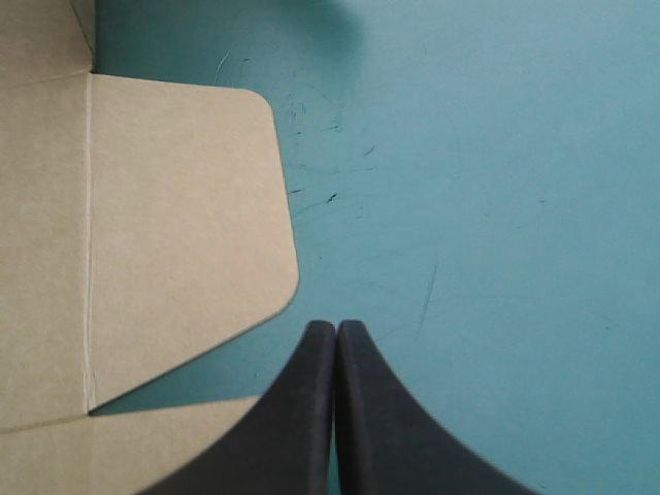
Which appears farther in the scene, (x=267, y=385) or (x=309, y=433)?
(x=267, y=385)

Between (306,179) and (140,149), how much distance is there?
85 mm

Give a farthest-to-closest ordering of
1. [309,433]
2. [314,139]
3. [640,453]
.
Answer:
[314,139], [640,453], [309,433]

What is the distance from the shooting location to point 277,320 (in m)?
0.227

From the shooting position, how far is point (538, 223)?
23.8 cm

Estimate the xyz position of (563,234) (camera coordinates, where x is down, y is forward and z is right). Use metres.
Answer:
(0.005, 0.235, 0.108)

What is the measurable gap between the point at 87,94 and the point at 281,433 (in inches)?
9.83

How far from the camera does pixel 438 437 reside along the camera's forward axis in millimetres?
74

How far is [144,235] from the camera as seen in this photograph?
0.789 ft

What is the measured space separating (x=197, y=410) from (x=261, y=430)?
154 mm

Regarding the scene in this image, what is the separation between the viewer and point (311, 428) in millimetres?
75

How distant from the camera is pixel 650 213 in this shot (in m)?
0.237

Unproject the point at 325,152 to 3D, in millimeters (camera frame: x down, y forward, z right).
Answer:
(-36, 257, -2)

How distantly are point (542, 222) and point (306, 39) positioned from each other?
0.159m

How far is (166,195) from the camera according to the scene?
0.814 feet

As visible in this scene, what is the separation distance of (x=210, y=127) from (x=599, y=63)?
8.06 inches

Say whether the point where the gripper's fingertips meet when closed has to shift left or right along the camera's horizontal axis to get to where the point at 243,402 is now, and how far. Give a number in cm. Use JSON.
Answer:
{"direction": "left", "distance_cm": 3.7}

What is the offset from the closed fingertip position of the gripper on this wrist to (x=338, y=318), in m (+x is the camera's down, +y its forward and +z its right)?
(0.010, 0.104, 0.003)

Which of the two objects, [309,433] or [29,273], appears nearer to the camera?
[309,433]

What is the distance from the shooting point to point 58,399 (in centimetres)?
21.2

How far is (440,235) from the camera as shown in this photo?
23.8 cm

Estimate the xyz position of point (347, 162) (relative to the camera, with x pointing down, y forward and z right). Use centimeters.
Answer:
(-3.1, 25.5, 0.9)

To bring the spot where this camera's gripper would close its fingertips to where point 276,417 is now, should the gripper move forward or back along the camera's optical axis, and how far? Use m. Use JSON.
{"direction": "back", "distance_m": 0.044}

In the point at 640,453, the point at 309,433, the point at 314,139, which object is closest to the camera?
the point at 309,433

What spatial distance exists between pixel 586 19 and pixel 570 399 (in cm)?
20.0

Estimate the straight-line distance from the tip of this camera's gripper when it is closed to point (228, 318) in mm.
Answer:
114
